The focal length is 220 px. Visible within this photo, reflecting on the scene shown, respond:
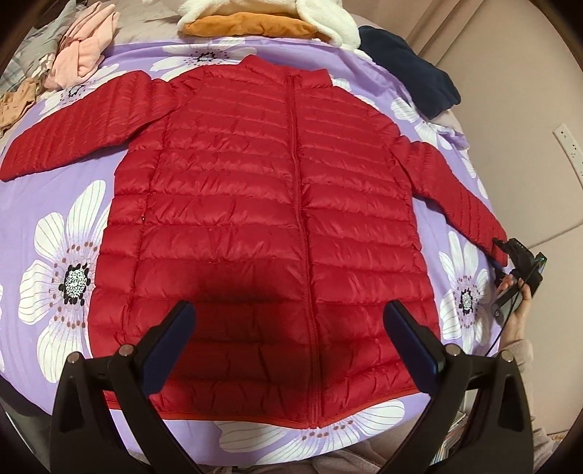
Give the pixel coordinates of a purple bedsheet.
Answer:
[54,204]

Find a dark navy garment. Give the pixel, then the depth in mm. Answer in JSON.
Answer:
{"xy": [411, 65], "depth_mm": 395}

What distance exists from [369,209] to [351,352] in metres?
0.166

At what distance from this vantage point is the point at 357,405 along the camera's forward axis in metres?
0.157

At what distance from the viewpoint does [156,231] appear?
185 mm

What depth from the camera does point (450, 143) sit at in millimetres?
490

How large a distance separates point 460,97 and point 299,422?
32.28 inches

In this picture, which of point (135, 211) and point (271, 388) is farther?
point (135, 211)

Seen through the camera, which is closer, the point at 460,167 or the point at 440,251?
the point at 440,251

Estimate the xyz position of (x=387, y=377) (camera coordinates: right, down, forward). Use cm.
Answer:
(9.5, 13.7, 17.7)

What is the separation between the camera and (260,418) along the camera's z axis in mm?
141

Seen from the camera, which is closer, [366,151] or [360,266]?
[360,266]

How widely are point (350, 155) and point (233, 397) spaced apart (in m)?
0.316

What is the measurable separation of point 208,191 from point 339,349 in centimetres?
19.2

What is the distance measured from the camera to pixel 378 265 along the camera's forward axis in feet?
0.765

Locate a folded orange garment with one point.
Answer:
[247,26]

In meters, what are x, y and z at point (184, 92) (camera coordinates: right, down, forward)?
(-0.163, -0.222, 0.256)

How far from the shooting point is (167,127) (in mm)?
232

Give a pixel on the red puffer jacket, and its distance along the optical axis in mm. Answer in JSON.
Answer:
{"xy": [262, 218], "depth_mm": 209}

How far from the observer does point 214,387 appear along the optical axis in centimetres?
14.0

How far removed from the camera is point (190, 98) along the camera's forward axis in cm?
25.8

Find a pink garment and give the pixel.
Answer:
[84, 47]
